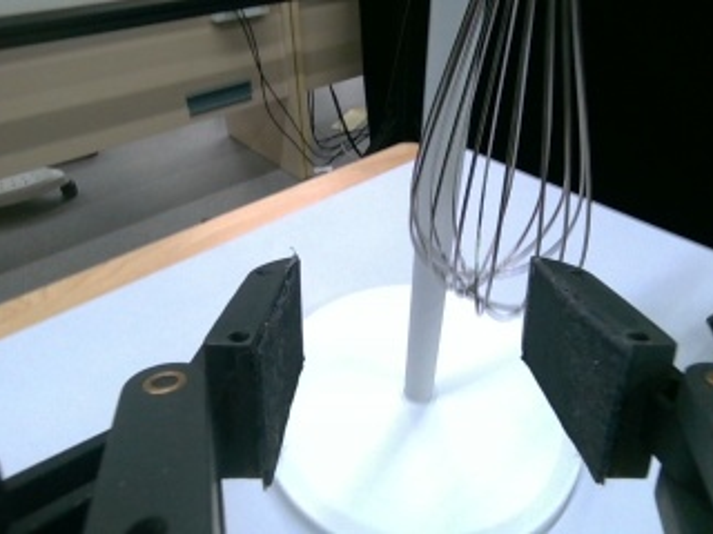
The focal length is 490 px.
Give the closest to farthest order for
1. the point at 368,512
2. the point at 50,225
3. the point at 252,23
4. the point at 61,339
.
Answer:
the point at 368,512, the point at 61,339, the point at 252,23, the point at 50,225

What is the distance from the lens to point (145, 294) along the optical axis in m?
0.42

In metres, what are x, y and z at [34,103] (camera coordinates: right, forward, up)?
(-0.793, 1.194, 0.404)

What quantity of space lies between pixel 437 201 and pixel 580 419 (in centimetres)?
14.5

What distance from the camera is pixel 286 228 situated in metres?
0.49

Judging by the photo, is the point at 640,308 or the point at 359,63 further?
the point at 359,63

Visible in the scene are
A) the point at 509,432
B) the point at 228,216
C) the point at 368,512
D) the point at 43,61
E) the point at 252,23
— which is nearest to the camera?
the point at 368,512

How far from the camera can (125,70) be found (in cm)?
127.7

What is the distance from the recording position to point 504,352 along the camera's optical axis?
1.134ft

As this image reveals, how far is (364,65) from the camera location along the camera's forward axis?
1596 millimetres

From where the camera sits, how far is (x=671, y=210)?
0.84 m

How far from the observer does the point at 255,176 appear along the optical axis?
73.02 inches

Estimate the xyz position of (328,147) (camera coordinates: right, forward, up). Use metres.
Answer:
(-0.109, 1.926, 0.474)

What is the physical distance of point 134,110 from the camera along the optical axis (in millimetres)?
1339

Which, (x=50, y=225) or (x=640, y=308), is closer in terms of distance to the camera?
(x=640, y=308)

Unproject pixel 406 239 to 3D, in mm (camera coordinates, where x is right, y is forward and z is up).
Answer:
(49, 471, 27)

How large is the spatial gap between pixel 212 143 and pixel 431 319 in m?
2.02

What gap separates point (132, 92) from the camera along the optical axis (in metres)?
1.31

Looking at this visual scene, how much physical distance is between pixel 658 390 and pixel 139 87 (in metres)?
1.49

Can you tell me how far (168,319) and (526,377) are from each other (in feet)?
0.91

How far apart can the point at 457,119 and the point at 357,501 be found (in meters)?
0.21

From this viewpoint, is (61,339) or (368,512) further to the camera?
(61,339)

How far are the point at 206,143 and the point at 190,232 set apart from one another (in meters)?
1.71
